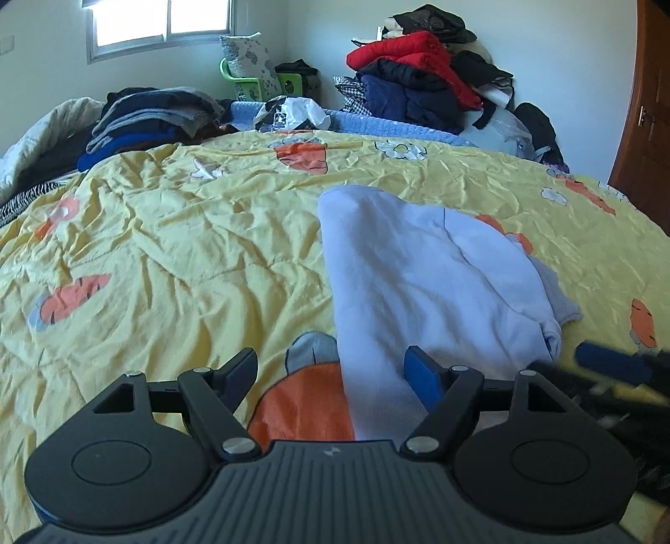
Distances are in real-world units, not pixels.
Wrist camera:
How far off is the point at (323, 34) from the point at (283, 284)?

roughly 2573mm

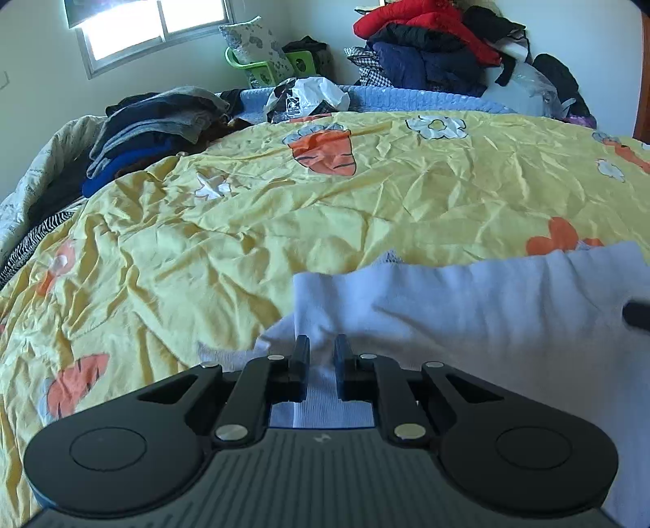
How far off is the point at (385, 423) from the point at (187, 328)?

roughly 176mm

